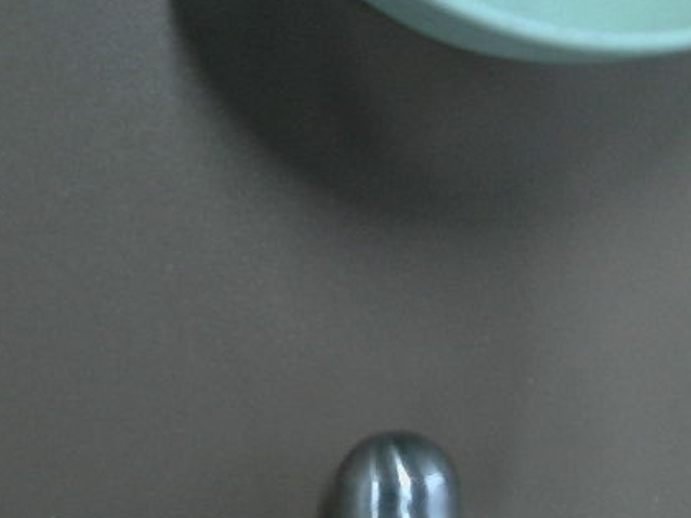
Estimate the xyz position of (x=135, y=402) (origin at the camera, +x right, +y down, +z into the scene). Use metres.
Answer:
(-0.044, 0.030, 0.158)

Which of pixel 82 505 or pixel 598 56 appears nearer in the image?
pixel 598 56

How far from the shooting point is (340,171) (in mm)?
166

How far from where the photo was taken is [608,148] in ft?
0.576

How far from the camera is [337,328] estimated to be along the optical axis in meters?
0.165

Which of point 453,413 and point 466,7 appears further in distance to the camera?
point 453,413

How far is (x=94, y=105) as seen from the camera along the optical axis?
159 millimetres

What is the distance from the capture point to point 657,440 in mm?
175

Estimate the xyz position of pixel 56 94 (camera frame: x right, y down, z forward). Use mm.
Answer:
(-61, -35, 158)

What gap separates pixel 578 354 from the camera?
0.173m

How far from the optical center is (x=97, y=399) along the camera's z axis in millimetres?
157

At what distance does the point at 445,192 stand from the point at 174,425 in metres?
0.077

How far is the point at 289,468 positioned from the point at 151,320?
0.043 meters

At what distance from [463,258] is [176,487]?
7.9cm

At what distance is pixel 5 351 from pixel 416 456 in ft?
0.283

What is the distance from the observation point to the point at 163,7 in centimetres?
16.2

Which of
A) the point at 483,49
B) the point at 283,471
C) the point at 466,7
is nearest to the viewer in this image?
the point at 466,7

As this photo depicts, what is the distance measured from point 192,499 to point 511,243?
0.089 meters

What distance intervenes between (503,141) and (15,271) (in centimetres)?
10.9

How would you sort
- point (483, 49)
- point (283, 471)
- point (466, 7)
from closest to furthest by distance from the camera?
1. point (466, 7)
2. point (483, 49)
3. point (283, 471)

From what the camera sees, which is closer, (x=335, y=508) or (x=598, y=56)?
(x=598, y=56)

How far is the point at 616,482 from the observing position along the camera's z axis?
6.83 inches

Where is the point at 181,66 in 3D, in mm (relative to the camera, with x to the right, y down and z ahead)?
(-35, -41, 162)
